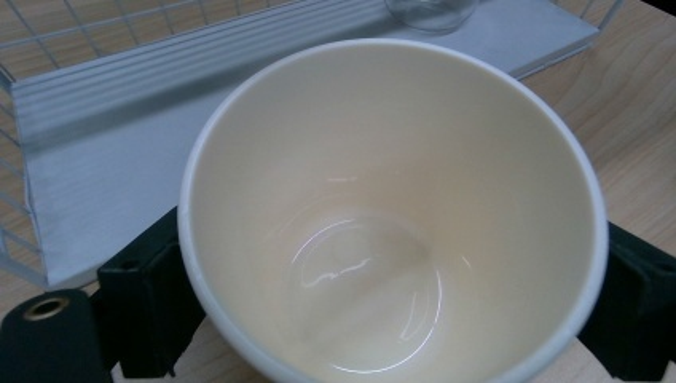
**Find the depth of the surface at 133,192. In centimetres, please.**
17.4

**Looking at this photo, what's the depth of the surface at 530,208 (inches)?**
3.3

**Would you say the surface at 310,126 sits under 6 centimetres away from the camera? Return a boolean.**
false

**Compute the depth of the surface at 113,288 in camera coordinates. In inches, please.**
2.4

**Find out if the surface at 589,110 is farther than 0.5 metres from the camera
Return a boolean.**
false

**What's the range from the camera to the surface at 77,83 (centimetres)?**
21.6

